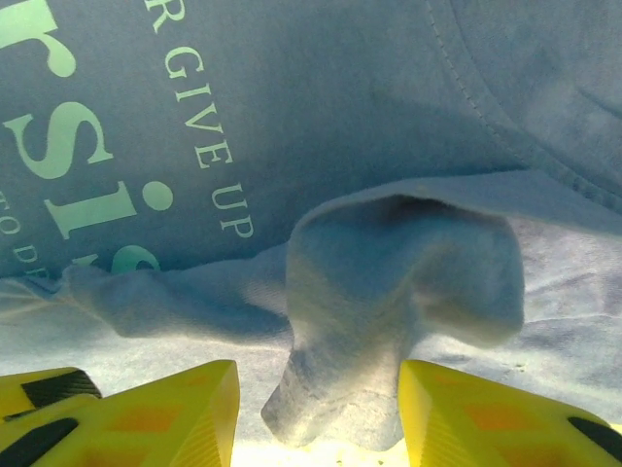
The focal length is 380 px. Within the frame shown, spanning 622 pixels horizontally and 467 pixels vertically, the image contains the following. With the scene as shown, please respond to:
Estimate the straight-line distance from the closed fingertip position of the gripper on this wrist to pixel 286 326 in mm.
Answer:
17

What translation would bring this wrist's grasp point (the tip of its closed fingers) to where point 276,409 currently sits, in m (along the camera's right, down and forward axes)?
(-0.011, 0.012, 0.010)

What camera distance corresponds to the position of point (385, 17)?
0.336 feet

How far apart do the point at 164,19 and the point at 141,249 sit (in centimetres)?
7.5

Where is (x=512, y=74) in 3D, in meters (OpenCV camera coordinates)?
(0.055, -0.045, 0.104)

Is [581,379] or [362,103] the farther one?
[581,379]

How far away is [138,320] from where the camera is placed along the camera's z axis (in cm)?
10.9

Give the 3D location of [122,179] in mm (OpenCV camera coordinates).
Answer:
(-64, -19, 127)

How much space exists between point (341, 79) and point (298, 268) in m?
0.059

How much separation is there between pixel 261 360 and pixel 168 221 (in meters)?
0.063

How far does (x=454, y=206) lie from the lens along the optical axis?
8.7 centimetres

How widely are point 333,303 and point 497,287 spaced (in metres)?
0.038

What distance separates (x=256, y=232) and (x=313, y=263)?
0.052 m

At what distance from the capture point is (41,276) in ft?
0.475

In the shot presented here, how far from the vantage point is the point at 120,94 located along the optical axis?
0.383 ft

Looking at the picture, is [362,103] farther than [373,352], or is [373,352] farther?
[362,103]

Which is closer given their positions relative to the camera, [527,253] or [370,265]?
[370,265]

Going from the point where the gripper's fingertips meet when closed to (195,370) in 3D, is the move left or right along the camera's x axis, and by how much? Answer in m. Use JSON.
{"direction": "left", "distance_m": 0.027}

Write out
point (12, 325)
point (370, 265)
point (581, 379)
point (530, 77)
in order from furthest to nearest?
point (12, 325), point (581, 379), point (530, 77), point (370, 265)

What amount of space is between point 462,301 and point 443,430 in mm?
32

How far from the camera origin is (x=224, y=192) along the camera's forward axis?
4.93 inches

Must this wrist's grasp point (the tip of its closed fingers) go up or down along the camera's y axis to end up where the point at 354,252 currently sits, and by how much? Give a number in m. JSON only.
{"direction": "up", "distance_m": 0.031}

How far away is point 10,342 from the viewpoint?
0.159 m

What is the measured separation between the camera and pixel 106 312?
11.1 centimetres

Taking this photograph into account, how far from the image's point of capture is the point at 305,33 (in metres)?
0.106

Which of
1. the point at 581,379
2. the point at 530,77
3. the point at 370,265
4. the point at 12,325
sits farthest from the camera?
the point at 12,325

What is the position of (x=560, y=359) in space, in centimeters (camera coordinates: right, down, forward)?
(8.7, 4.3, 13.2)
